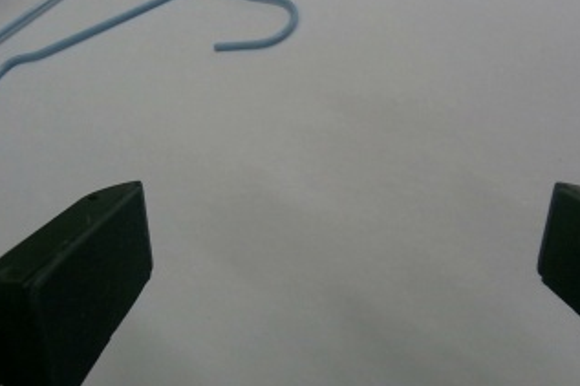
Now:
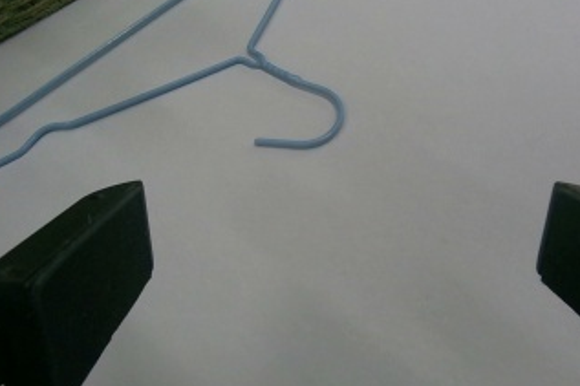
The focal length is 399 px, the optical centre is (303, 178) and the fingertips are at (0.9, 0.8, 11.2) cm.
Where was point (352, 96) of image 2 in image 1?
[304, 0]
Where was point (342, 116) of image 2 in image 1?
[295, 17]
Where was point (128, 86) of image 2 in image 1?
[92, 17]
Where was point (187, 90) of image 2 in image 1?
[149, 15]
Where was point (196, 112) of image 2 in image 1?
[158, 32]
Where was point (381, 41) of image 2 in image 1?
out of view
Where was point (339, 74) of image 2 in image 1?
out of view
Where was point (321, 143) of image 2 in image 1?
[274, 42]
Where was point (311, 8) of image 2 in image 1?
out of view
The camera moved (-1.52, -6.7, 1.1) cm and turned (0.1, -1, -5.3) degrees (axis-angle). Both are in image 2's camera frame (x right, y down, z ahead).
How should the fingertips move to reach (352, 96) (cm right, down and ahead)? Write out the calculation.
Same point in image 1: (304, 0)
Lens distortion: small
With the camera's turn undone = (304, 0) rotated by (-0.1, 1, 5.3) degrees = (327, 2)
Shift in y = 2 - 96 = -94 px
Pixels from centre = 2 - 178 = -176 px
Depth = (focal length × move down - pixels from centre × move ahead) / shift = (399 × (-6.7) - (-176) × 1.1) / (-94) = (-2673.3 - (-193.6)) / (-94) = -2479.7 / (-94) = 26.4 cm
Right of the camera = (x - centre x) × depth / focal length = (352 - 303) × 26.4 / 399 = 3.2 cm
Down from the camera = (y - centre y) × depth / focal length = (96 - 178) × 26.4 / 399 = -5.4 cm
From the fingertips = (right, down, depth) - fingertips = (3.2, -5.4, 26.4) - (0.9, 0.8, 11.2) = (2.3, -6.2, 15.2) cm
Between the fingers? no
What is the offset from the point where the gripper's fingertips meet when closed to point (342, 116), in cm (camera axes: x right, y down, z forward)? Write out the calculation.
Same point in image 1: (295, 17)
Lens distortion: small
With the camera's turn undone = (295, 17) rotated by (-0.1, 1, 5.3) degrees = (317, 18)
Shift in y = 18 - 116 = -98 px
Pixels from centre = 18 - 178 = -160 px
Depth = (focal length × move down - pixels from centre × move ahead) / shift = (399 × (-6.7) - (-160) × 1.1) / (-98) = (-2673.3 - (-176)) / (-98) = -2497.3 / (-98) = 25.5 cm
Right of the camera = (x - centre x) × depth / focal length = (342 - 303) × 25.5 / 399 = 2.5 cm
Down from the camera = (y - centre y) × depth / focal length = (116 - 178) × 25.5 / 399 = -4.0 cm
From the fingertips = (right, down, depth) - fingertips = (2.5, -4.0, 25.5) - (0.9, 0.8, 11.2) = (1.6, -4.8, 14.3) cm
Between the fingers? no
